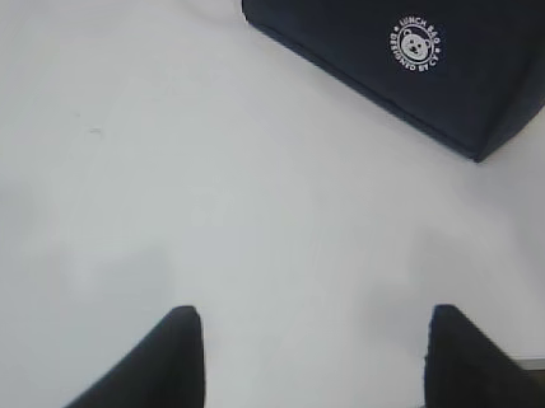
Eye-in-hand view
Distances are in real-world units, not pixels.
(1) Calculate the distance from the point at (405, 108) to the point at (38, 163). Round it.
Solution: 22 cm
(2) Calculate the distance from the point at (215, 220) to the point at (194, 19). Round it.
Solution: 17 cm
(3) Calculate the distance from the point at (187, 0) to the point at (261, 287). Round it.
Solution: 24 cm
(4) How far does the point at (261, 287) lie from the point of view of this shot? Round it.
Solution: 33 cm
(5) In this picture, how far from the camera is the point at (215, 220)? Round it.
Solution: 35 cm
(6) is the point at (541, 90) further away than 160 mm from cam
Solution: yes
